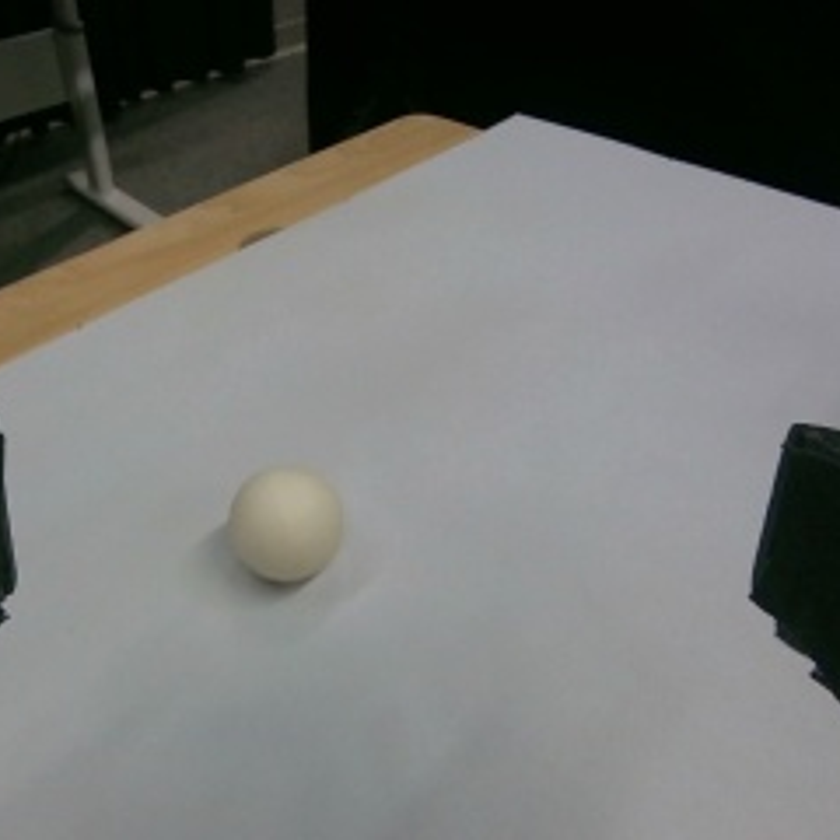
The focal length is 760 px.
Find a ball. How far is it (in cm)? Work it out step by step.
Location: (281, 523)
Edge pixels: (242, 567), (328, 481)
Span in pixels = √((328 − 242)² + (567 − 481)²) = 122 px
Physical span ≈ 4.1 cm
Depth = focal length × physical span / span in pixels = 760 × 4.1 / 122 = 25.5 cm
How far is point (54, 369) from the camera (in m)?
0.365
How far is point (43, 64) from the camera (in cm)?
166.8
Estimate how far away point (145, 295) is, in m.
0.414
